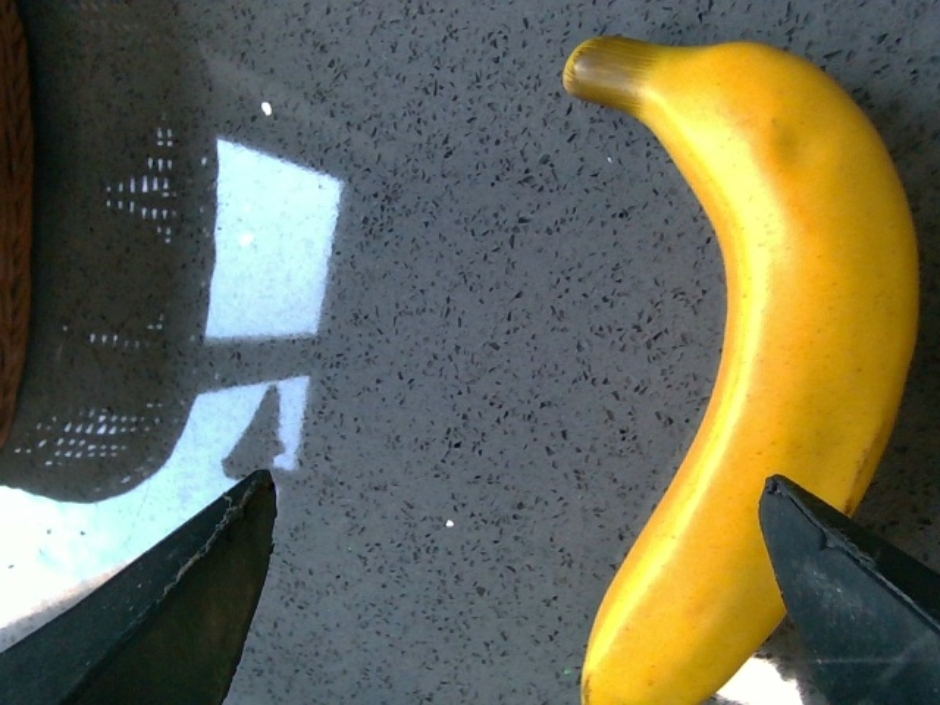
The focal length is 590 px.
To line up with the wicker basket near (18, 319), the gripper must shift left.
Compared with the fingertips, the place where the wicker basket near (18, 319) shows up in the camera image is higher.
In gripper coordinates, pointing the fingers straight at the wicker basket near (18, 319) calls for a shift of 215 millimetres to the left and 47 millimetres down.
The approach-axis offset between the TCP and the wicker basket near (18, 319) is 161 millimetres.
